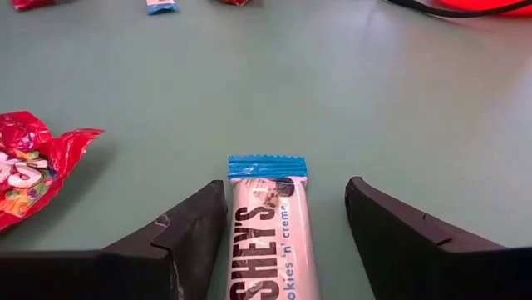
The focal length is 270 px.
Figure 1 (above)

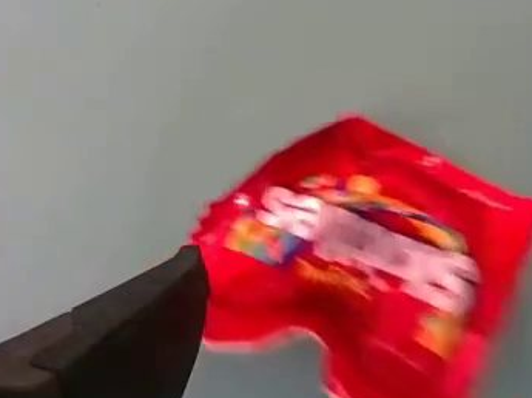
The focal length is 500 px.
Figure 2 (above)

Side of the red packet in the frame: right.
